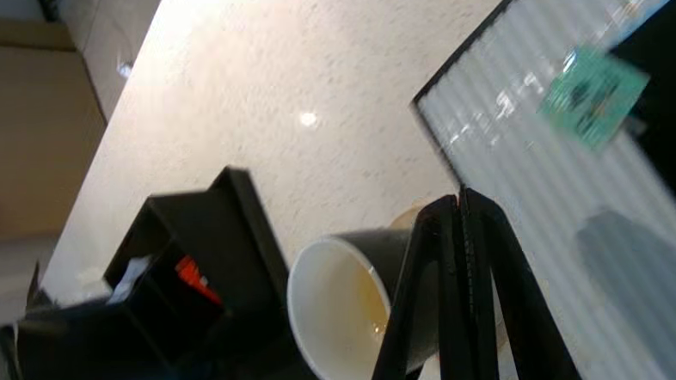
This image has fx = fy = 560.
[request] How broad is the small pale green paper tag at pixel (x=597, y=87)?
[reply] 2.0 cm
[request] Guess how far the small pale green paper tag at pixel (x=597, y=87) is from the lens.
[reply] 13.8 cm
